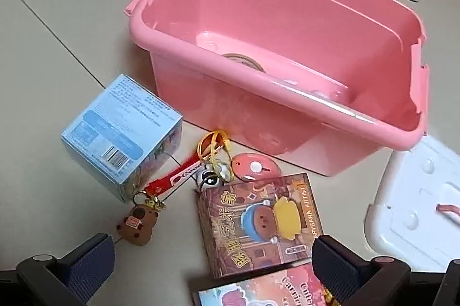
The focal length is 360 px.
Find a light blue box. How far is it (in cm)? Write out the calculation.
Pixel: (126, 133)
Opposite edges: (92, 170), (158, 98)
Size in the image = √((158 − 92)² + (170 − 98)²) = 98 px
Real size ≈ 9.5 cm
Depth = focal length × real size / size in the image = 360 × 9.5 / 98 = 34.9 cm
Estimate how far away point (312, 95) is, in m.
0.270
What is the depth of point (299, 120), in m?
0.319
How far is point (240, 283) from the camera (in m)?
0.295
